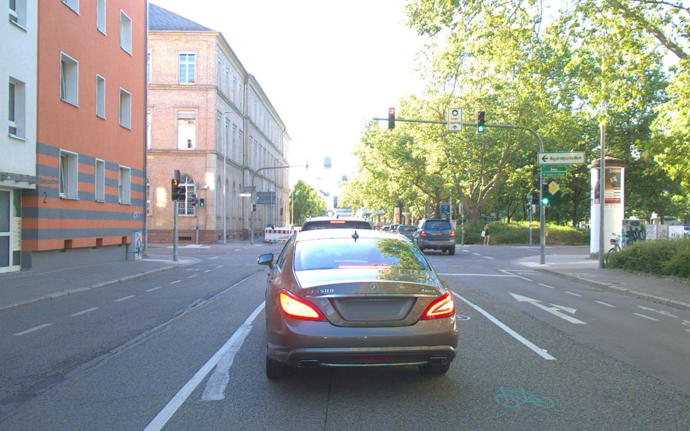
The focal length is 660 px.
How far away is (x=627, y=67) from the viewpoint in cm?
1965

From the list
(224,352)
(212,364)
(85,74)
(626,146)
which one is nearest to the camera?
(212,364)

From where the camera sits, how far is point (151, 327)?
10015 millimetres

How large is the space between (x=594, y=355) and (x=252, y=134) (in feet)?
177

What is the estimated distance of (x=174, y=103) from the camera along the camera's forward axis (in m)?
44.5

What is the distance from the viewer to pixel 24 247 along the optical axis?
18.1 metres

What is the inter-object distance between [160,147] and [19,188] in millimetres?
27582

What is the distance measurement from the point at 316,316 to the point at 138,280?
14264 millimetres

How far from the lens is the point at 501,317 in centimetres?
1093

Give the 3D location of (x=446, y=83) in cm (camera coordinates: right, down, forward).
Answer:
(777, -966, 5002)

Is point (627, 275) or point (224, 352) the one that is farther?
point (627, 275)

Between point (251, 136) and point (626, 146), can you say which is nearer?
point (626, 146)

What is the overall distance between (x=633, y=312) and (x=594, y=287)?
5450mm

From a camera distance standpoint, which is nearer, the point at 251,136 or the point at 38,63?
the point at 38,63

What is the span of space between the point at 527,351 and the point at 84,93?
1767cm

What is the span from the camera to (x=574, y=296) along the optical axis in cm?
1460

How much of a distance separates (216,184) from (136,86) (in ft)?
60.5

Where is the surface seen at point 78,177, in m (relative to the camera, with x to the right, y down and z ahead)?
(-8.31, -1.12, 20.71)

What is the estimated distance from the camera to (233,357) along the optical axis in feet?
24.9

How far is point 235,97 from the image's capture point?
174 feet

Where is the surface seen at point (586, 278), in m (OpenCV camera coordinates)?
(7.05, 1.75, 18.98)

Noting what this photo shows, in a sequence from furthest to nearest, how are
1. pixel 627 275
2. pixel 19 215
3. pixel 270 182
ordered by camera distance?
pixel 270 182, pixel 627 275, pixel 19 215

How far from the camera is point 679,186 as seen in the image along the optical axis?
20499mm
